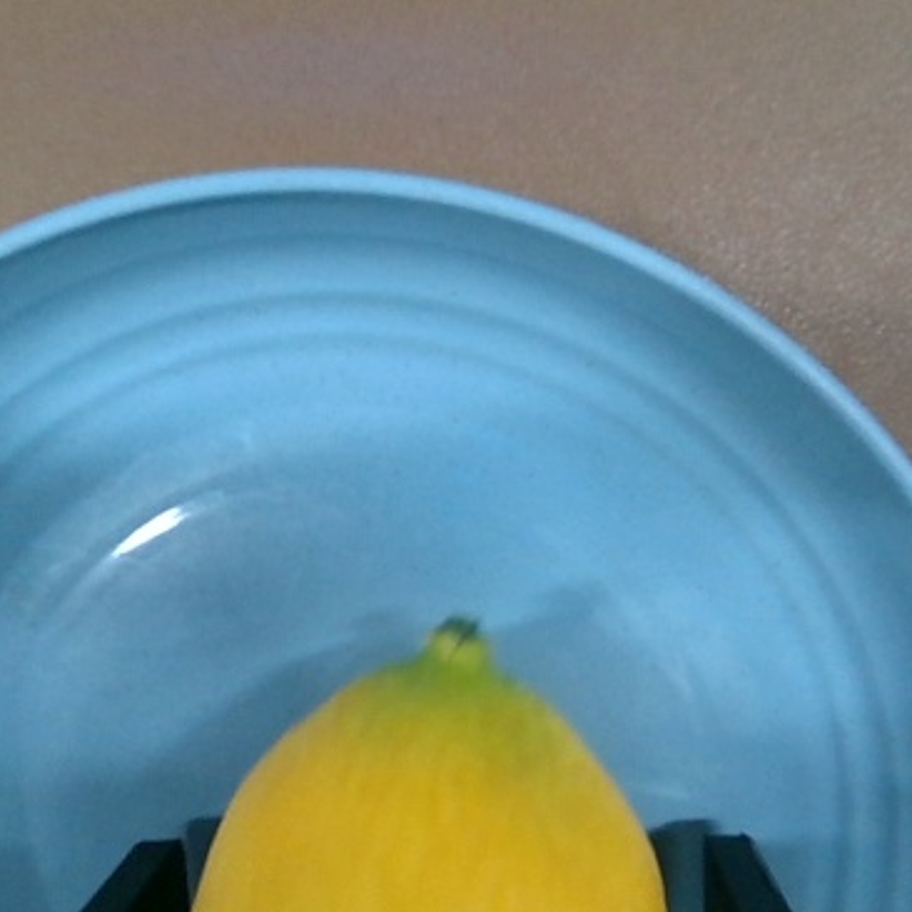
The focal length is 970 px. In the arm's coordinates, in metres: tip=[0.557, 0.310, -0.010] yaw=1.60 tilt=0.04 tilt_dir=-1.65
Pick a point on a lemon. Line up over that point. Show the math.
Lemon: pixel (422, 880)
Where the gripper would land: (448, 858)
Error right in the picture ≈ 0.003 m
Error up in the picture ≈ 0.026 m (measured parallel to the ground, though from here the point appears below the landing spot)
Picture right, in the arm's axes = (cos(yaw), sin(yaw)) = (cos(1.60), sin(1.60)) = (-0.029, 1.000)
Picture up, in the arm's axes = (-sin(yaw), cos(yaw)) = (-1.000, -0.029)
Move = error right * picture right + error up * picture up = 0.003 * (-0.029, 1.000) + 0.026 * (-1.000, -0.029) = (-0.026, 0.002) m
New position = tip + move = (0.557, 0.310) + (-0.026, 0.002) = (0.531, 0.312) m
Length of the move = sqrt((-0.026)^2 + 0.002^2) = 0.026 m
Lined up before moving (within 0.02 m)? 0.026 >= 0.02, so no
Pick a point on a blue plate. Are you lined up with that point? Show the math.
Blue plate: pixel (332, 404)
Where the gripper would land: (448, 858)
Error right in the picture ≈ -0.014 m
Error up in the picture ≈ 0.076 m
Picture right, in the arm's axes = (cos(yaw), sin(yaw)) = (cos(1.60), sin(1.60)) = (-0.029, 1.000)
Picture up, in the arm's axes = (-sin(yaw), cos(yaw)) = (-1.000, -0.029)
Move = error right * picture right + error up * picture up = -0.014 * (-0.029, 1.000) + 0.076 * (-1.000, -0.029) = (-0.076, -0.016) m
New position = tip + move = (0.557, 0.310) + (-0.076, -0.016) = (0.481, 0.294) m
Length of the move = sqrt((-0.076)^2 + (-0.016)^2) = 0.078 m
Lined up (within 0.02 m)? 0.078 >= 0.02, so no
